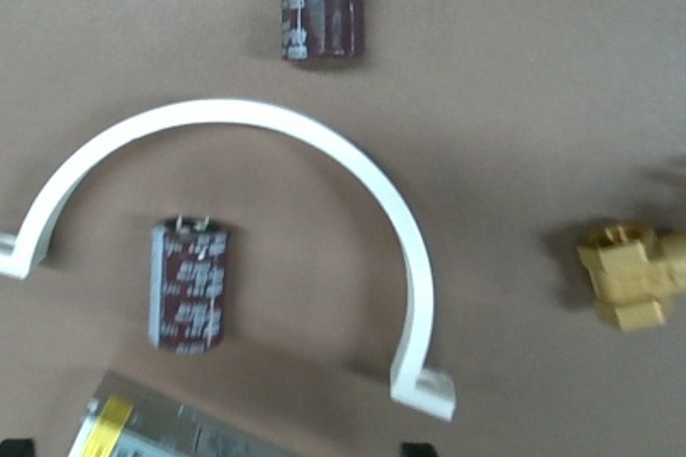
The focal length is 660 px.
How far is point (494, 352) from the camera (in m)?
0.273
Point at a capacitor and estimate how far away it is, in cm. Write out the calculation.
Location: (187, 243)
Edge pixels: (152, 283), (223, 287)
Apparent span = √((223 - 152)² + (287 - 283)²) = 71 px
Actual span ≈ 2.7 cm
Distance from the camera = focal length · actual span / apparent span = 660 · 2.7 / 71 = 25.1 cm
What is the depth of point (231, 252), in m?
0.268
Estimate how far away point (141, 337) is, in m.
0.279
